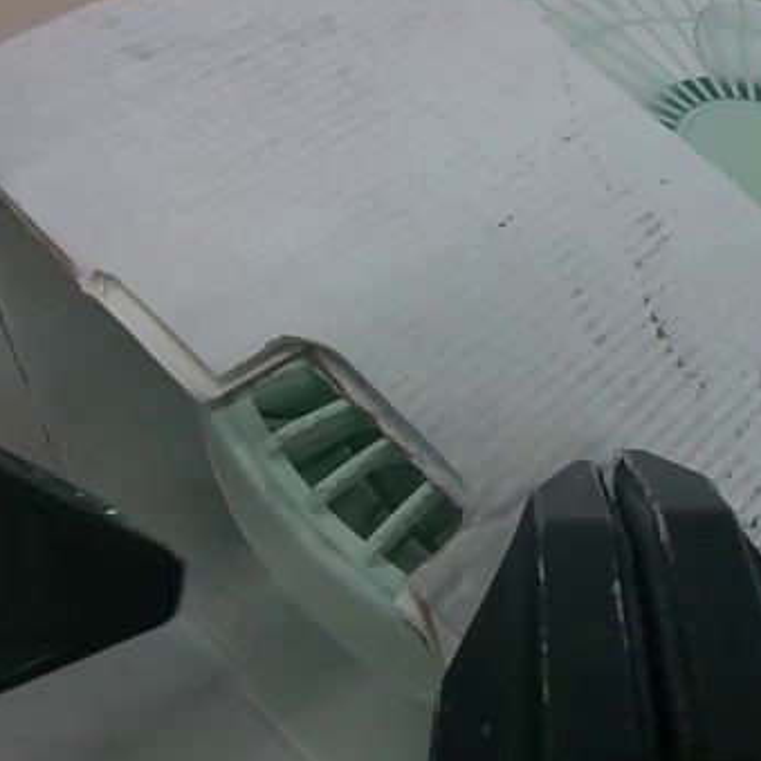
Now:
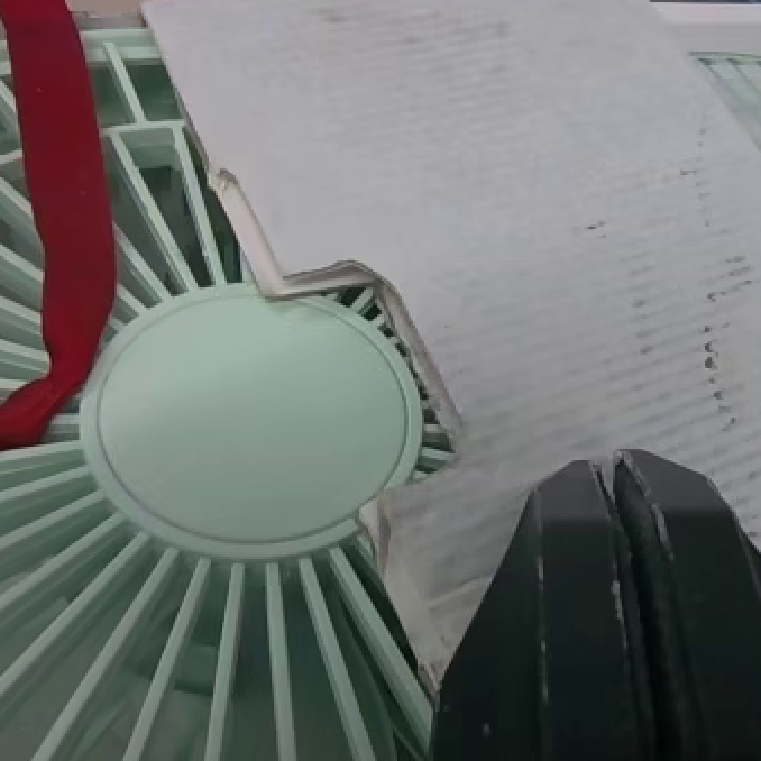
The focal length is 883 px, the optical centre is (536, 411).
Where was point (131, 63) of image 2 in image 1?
moved
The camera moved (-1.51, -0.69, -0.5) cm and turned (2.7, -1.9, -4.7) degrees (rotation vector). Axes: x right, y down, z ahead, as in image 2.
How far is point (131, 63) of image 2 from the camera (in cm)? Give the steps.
Same point in image 1: it moved, so can't triangulate
Depth ≈ 12.9 cm
